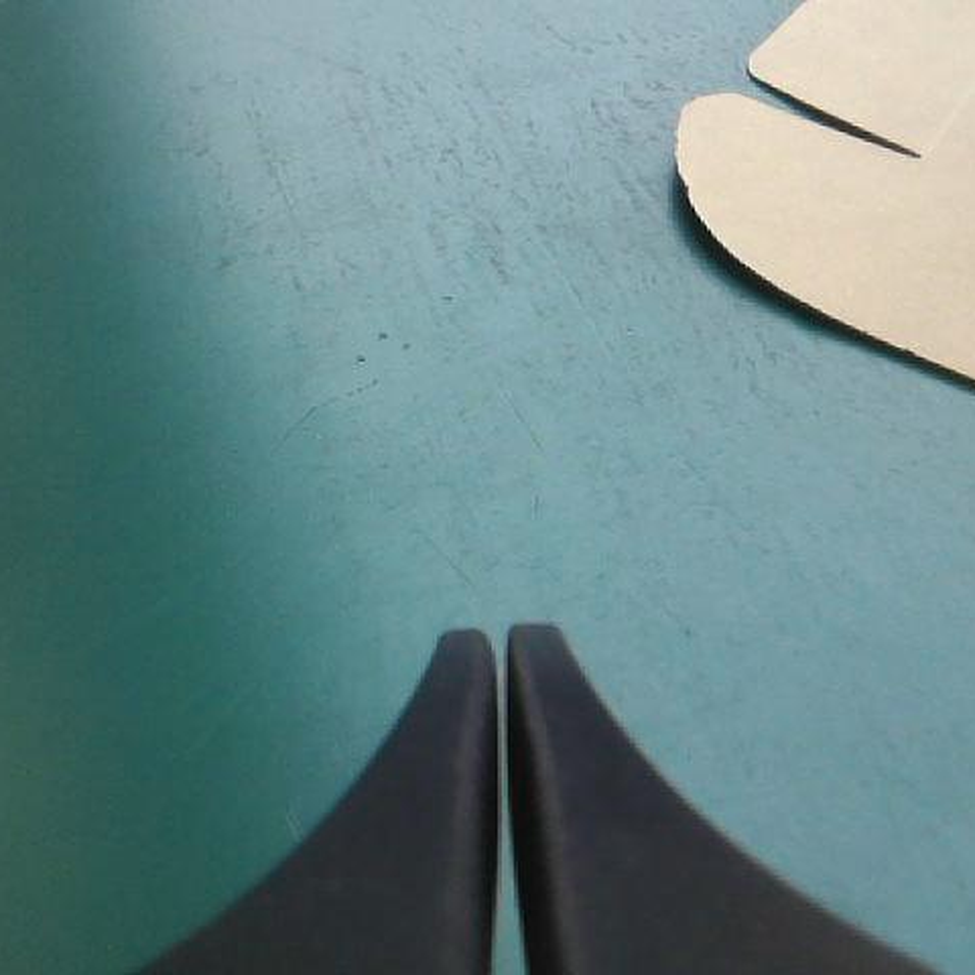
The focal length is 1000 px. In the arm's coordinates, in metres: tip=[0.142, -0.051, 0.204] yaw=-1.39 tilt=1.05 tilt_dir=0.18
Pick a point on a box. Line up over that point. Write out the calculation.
Box: at (945, 206)
Spot straight below the gripper: below the image
Offset right in the image: about 0.182 m
Offset up in the image: about 0.271 m
Image right, in the arm's axes = (cos(yaw), sin(yaw)) = (cos(-1.39), sin(-1.39)) = (0.180, -0.984)
Image up, in the arm's axes = (-sin(yaw), cos(yaw)) = (0.984, 0.180)
Move = offset right * image right + offset up * image up = 0.182 * (0.180, -0.984) + 0.271 * (0.984, 0.180) = (0.299, -0.130) m
New position = tip + move = (0.142, -0.051) + (0.299, -0.130) = (0.441, -0.181) m
Distance to move = sqrt(0.299^2 + (-0.130)^2) = 0.326 m
Lined up to begin with (within 0.02 m)? 0.326 >= 0.02, so no
